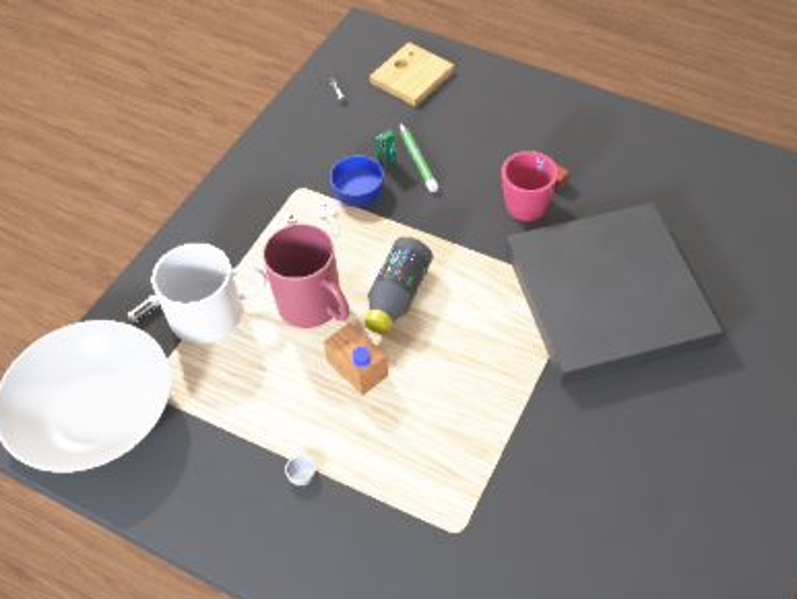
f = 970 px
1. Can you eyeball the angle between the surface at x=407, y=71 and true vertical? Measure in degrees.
86
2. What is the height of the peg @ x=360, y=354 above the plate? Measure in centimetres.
1.0
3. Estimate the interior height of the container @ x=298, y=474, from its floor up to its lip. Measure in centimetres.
1.0
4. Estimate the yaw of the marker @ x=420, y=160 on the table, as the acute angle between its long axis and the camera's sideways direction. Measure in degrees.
70
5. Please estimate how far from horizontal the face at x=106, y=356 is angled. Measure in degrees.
37
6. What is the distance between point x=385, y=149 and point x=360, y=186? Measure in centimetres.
5.9
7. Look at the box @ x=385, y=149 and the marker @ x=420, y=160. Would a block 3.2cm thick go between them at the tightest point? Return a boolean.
False
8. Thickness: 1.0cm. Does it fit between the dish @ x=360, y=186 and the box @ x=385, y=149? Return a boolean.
True
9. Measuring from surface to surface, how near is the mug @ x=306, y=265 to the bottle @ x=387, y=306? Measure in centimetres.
1.9
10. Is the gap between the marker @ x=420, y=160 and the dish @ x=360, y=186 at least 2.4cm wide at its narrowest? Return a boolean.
True
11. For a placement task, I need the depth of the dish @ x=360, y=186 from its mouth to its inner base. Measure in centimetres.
2.1
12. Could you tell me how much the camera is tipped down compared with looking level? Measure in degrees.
55
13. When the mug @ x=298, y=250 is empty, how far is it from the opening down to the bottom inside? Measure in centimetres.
9.2
